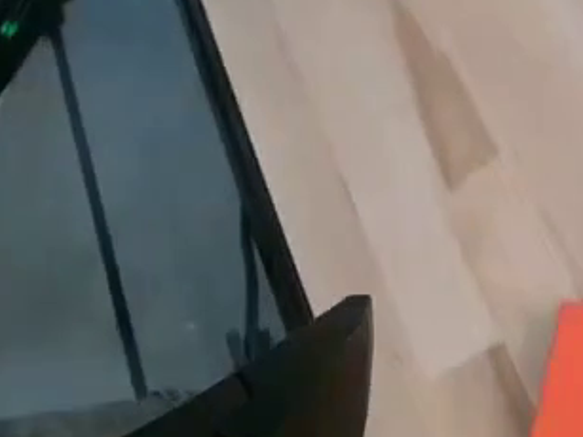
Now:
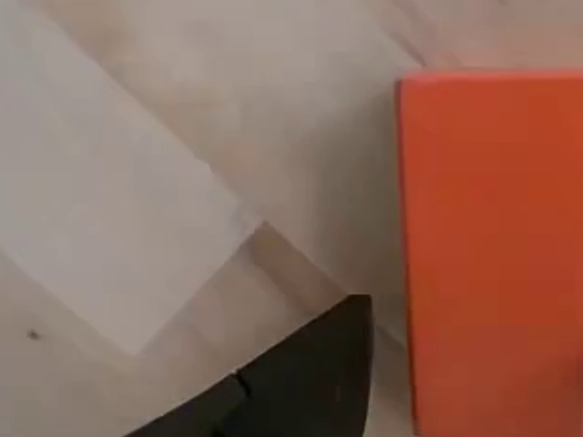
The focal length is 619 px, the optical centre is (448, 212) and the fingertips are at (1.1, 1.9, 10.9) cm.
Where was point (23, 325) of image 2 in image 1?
[394, 350]
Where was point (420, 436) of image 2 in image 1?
out of view
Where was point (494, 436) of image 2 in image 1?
out of view
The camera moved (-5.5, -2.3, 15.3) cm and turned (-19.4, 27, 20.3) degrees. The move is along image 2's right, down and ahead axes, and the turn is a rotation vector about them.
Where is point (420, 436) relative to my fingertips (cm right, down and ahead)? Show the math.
In image 1: out of view, so can't triangulate
Estimated depth ≈ 9.1 cm
Right of the camera = (x - centre x) × depth / focal length = (420 - 448) × 9.1 / 619 = -0.4 cm
Down from the camera = (y - centre y) × depth / focal length = (436 - 212) × 9.1 / 619 = 3.3 cm
Offset = (right, down, depth) - fingertips = (-0.4, 3.3, 9.1) - (1.1, 1.9, 10.9) = (-1.5, 1.4, -1.8) cm
If I closed now, would that point be between the fingertips? yes
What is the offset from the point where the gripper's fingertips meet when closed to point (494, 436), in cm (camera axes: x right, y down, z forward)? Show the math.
In image 1: out of view, so can't triangulate
Estimated depth ≈ 8.9 cm
Right of the camera = (x - centre x) × depth / focal length = (494 - 448) × 8.9 / 619 = 0.7 cm
Down from the camera = (y - centre y) × depth / focal length = (436 - 212) × 8.9 / 619 = 3.2 cm
Offset = (right, down, depth) - fingertips = (0.7, 3.2, 8.9) - (1.1, 1.9, 10.9) = (-0.4, 1.3, -2.0) cm
If I closed now, would that point be between the fingertips? yes
